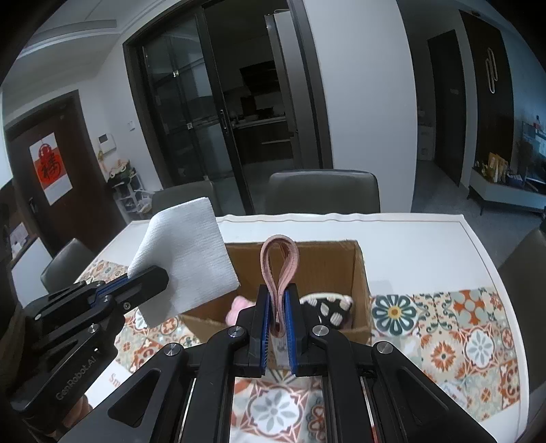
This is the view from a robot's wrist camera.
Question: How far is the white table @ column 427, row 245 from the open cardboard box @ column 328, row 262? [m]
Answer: 0.315 m

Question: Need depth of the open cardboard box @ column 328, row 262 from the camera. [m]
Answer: 0.309 m

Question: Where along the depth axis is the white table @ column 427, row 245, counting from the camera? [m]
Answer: 0.422 m

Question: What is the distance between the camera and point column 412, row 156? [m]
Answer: 1.086 m

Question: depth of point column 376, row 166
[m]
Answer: 1.212 m

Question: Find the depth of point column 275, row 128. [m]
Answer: 2.986 m

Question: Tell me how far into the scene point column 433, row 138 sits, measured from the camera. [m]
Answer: 2.324 m

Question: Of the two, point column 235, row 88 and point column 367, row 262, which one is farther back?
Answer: point column 235, row 88

